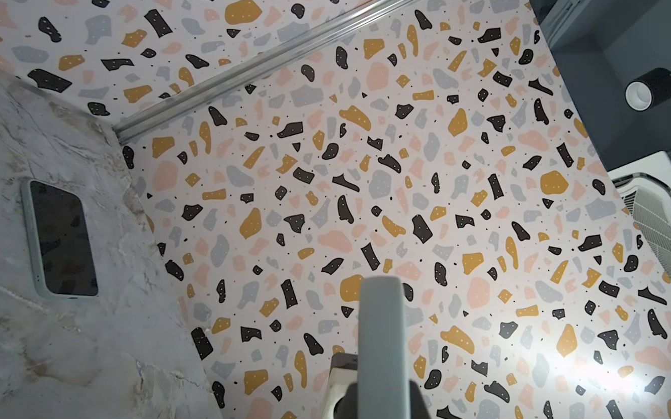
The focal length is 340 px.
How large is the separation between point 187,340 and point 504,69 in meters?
0.842

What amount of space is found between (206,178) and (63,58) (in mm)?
281

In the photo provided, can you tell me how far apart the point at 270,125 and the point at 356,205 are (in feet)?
0.823

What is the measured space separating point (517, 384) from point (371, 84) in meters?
0.680

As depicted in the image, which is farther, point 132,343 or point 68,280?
point 132,343

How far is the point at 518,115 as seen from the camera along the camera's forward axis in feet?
2.421

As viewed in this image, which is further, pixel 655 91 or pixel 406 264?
pixel 655 91

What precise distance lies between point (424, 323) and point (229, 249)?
438 mm

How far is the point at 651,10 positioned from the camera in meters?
2.165

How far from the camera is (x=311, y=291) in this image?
72.3 cm

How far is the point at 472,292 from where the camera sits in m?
0.699

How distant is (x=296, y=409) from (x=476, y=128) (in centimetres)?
67.7

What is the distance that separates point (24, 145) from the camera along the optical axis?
51.1cm

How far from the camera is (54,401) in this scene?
15.31 inches

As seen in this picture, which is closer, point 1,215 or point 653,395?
point 1,215

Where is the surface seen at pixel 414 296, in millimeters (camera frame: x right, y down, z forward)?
(172, 175, 707)

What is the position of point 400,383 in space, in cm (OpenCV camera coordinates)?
(1.4, 3.4, 7.0)

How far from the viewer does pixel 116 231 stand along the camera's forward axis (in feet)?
1.970

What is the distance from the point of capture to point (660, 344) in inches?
25.06

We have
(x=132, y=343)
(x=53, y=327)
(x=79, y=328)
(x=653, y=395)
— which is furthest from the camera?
(x=653, y=395)

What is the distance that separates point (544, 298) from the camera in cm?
68.2

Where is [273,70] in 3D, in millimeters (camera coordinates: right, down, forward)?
(-130, -287, 776)

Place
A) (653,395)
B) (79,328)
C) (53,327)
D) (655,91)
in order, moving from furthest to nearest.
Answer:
1. (655,91)
2. (653,395)
3. (79,328)
4. (53,327)
